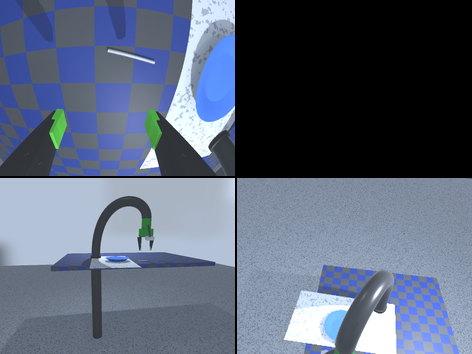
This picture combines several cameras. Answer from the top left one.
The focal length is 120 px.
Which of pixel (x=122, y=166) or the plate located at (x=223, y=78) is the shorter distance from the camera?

plate located at (x=223, y=78)

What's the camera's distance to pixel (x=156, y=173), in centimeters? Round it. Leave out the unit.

34

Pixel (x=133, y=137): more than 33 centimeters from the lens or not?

No

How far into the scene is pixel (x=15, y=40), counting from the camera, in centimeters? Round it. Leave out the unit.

13

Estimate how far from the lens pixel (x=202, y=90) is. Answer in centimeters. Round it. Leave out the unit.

18

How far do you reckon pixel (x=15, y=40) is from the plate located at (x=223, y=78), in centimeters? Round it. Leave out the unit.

38

